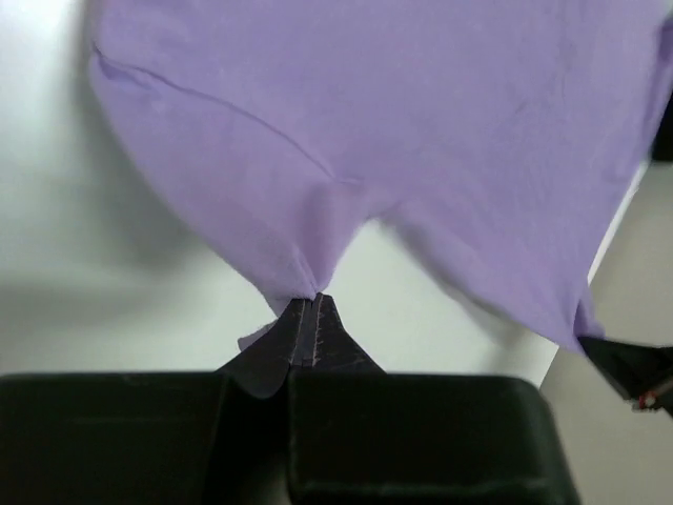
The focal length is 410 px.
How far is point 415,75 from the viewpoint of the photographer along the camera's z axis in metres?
0.313

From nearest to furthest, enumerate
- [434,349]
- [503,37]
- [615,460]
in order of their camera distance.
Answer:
[503,37], [434,349], [615,460]

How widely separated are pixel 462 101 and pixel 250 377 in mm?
344

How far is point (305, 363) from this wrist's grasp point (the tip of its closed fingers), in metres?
0.065

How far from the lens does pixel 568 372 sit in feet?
2.551

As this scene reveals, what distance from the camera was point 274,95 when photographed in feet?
0.837

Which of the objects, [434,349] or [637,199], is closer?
[434,349]

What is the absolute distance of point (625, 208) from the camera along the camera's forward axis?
2.567 ft

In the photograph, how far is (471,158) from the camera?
1.260ft

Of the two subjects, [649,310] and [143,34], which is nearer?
[143,34]

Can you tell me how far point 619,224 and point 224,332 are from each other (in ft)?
2.656

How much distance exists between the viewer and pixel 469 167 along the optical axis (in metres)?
0.386

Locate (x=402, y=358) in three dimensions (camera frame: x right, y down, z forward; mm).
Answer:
(79, 109, 443)

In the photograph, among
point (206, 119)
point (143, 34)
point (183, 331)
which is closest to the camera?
point (143, 34)

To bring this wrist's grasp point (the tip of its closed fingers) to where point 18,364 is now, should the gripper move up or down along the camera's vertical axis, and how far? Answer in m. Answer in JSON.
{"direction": "down", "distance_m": 0.040}

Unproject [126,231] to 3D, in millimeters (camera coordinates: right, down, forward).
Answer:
(-111, -13, 226)

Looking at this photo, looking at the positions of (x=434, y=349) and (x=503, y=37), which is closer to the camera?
(x=503, y=37)

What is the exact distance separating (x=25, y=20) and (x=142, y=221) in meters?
0.100

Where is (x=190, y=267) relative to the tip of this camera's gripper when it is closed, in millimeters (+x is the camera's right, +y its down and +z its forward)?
(-80, -10, 107)

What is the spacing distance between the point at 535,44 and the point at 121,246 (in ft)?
1.314

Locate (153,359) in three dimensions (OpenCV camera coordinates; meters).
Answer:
(-0.112, 0.065, 0.261)

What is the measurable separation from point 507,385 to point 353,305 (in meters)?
0.332

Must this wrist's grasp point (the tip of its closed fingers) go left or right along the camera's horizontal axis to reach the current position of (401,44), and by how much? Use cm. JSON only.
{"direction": "right", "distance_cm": 5.8}

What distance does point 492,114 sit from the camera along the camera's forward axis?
15.06 inches

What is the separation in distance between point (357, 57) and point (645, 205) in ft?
2.461

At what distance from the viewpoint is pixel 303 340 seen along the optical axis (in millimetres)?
99

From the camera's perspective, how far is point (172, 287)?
253 millimetres
